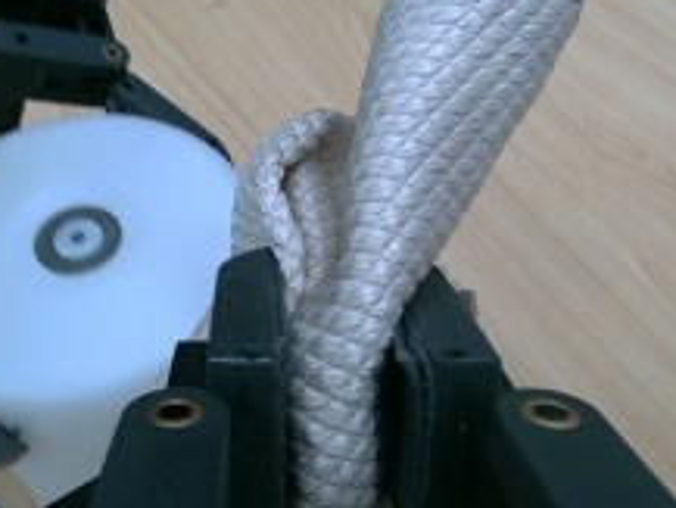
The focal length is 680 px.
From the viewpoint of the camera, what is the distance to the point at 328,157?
0.100 metres

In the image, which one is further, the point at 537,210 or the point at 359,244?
the point at 537,210

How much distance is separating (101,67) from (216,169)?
0.046 meters

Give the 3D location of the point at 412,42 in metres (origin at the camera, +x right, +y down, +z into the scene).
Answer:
(0.009, -0.026, 0.085)

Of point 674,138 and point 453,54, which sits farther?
point 674,138

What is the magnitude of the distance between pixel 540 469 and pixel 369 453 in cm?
2.6

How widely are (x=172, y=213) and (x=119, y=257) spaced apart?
16 mm

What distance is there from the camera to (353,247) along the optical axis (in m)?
0.087

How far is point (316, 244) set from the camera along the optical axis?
9.5 centimetres

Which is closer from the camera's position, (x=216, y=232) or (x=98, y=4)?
(x=216, y=232)

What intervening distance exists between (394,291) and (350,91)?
0.289 m

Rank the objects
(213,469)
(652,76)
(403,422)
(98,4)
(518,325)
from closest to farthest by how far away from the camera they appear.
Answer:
(213,469), (403,422), (98,4), (518,325), (652,76)

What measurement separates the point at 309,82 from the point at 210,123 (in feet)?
0.198

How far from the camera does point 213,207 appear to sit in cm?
15.0

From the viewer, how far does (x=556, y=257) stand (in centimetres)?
30.3

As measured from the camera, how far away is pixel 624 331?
0.927 ft

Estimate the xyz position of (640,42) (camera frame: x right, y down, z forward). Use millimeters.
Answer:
(168, -119, 401)

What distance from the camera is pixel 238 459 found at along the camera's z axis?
0.247ft

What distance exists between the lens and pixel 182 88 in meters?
0.354

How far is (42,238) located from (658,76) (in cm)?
35.0

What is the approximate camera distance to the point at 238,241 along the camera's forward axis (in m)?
0.106

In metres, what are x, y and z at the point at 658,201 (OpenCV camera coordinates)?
(0.146, -0.024, 0.328)

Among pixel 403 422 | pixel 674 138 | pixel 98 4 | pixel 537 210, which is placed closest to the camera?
pixel 403 422
